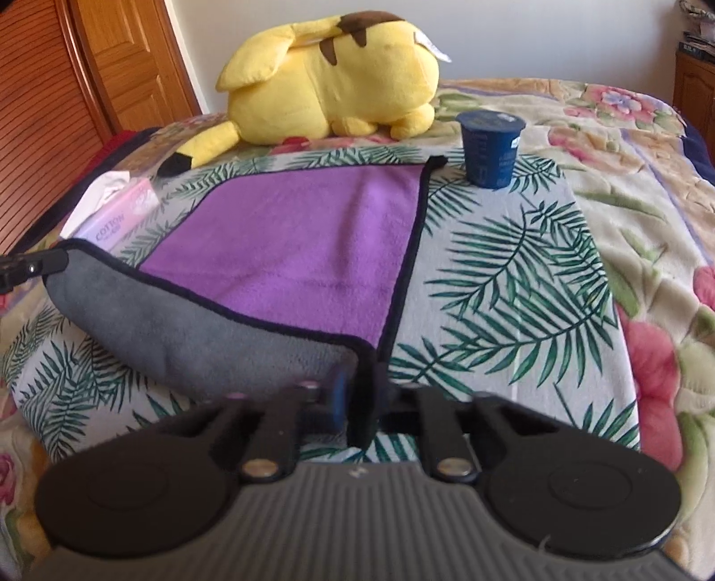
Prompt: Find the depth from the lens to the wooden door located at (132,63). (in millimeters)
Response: The camera depth at the wooden door located at (132,63) is 1020 millimetres.

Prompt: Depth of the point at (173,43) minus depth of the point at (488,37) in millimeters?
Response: The difference in camera distance, the point at (173,43) minus the point at (488,37), is 204 millimetres.

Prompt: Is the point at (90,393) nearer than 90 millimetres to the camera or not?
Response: no

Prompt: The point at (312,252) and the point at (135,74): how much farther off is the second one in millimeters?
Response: The point at (135,74) is more remote from the camera than the point at (312,252) by 803 millimetres.

